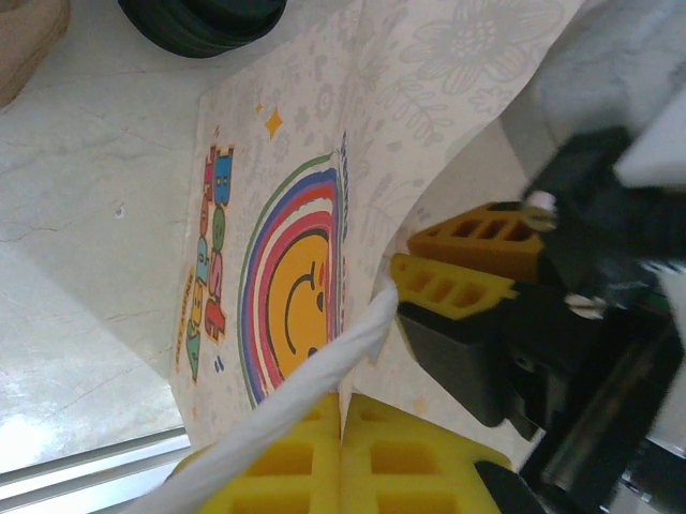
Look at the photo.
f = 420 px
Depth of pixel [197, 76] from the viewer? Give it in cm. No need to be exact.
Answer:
About 29 centimetres.
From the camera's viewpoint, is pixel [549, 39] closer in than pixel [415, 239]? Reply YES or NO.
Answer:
YES.
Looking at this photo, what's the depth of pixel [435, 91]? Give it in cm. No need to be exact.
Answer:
About 9 centimetres.
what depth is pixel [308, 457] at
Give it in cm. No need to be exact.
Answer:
About 7 centimetres.
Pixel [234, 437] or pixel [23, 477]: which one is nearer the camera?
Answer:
Pixel [234, 437].
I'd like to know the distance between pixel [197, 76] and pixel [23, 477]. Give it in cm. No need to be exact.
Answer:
About 29 centimetres.
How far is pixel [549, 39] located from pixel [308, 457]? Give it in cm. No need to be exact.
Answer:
About 8 centimetres.
